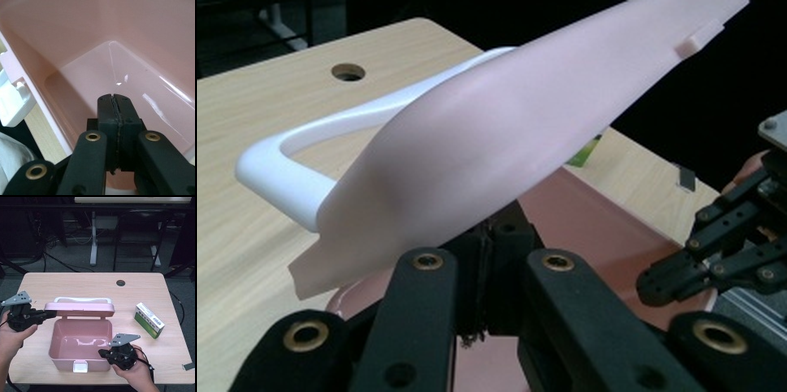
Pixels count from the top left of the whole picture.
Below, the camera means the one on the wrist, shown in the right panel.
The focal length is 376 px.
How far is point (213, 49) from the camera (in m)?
1.591
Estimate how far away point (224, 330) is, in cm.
28.7
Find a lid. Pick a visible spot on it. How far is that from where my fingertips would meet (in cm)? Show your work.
Where the fingertips would meet: pixel (473, 206), depth: about 11.2 cm
Lid: pixel (523, 125), depth: about 7.8 cm
Ahead = object depth - fingertip depth = 7.8 - 11.2 = -3.4 cm
Right of the fingertips: about 0.7 cm
Down from the fingertips: about -1.9 cm
Straight-line distance = sqrt(ahead^2 + right^2 + down^2) = sqrt((-3.4)^2 + 0.7^2 + (-1.9)^2) = 4.0 cm
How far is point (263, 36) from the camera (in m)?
1.725
